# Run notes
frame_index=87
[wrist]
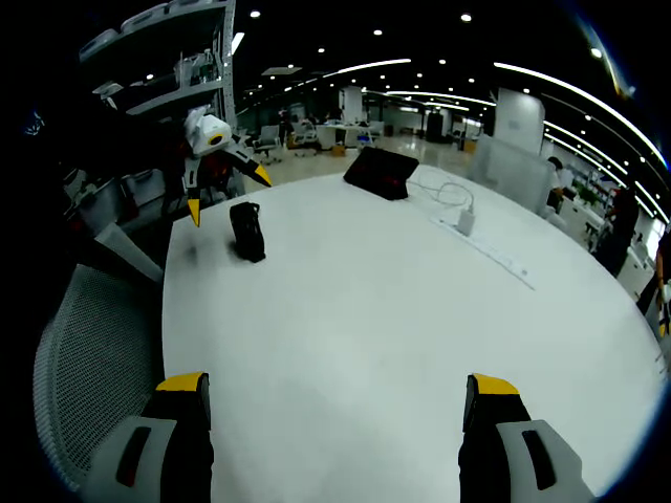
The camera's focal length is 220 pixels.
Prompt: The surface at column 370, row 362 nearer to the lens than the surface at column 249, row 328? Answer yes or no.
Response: Yes.

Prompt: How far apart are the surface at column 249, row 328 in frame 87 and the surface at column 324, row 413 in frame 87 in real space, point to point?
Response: Around 14.5cm.

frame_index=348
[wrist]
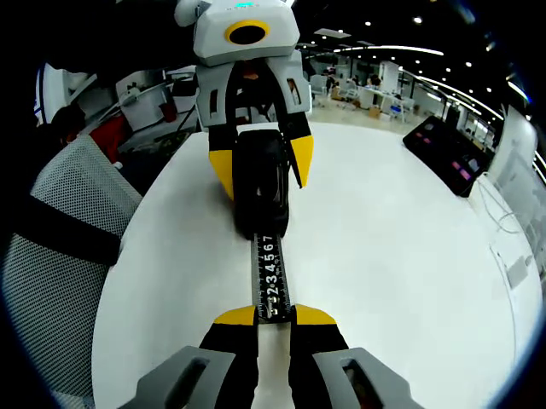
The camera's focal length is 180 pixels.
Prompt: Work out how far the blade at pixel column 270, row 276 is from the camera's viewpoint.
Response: Around 13.5cm.

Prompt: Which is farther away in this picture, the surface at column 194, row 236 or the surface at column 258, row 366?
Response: The surface at column 194, row 236.

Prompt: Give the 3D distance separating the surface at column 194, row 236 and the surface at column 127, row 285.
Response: Around 9.9cm.

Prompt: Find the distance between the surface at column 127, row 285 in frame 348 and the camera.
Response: Around 13.6cm.

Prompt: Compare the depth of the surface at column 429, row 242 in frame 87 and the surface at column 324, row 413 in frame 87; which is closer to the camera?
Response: The surface at column 324, row 413 in frame 87.

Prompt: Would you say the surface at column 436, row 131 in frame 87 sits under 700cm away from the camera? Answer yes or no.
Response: Yes.

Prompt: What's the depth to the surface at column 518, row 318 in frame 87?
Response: Around 25.1cm.

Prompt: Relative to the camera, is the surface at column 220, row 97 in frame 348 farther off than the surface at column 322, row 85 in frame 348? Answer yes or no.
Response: No.

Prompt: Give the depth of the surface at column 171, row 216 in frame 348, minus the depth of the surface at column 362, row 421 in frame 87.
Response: 3.1cm.

